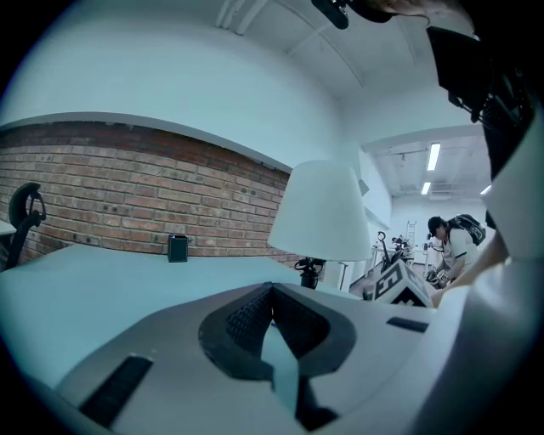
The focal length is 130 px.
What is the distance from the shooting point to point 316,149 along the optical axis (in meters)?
1.11

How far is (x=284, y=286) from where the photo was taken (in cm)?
10.1

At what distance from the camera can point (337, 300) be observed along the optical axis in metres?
0.07

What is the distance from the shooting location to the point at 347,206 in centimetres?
18.8

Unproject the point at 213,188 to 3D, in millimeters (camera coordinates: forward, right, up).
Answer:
(735, -353, 190)

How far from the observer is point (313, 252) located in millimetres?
176

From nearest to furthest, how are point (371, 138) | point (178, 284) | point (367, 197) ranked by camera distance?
point (178, 284) → point (371, 138) → point (367, 197)

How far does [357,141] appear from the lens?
1379 mm

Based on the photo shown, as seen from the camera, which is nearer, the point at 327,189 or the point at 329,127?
the point at 327,189

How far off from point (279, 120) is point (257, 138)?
11.92 inches

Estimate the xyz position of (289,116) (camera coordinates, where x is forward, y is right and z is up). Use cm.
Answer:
(90.6, 15.1, 86.4)

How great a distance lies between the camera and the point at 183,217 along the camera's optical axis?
0.64 meters

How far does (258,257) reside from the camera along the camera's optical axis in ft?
2.97

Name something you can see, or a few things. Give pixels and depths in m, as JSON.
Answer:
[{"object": "lamp shade", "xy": [322, 213], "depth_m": 0.191}]

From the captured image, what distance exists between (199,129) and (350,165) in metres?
1.57

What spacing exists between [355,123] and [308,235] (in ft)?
7.08

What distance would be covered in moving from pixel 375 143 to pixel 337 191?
1855mm

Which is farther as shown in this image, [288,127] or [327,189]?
[288,127]
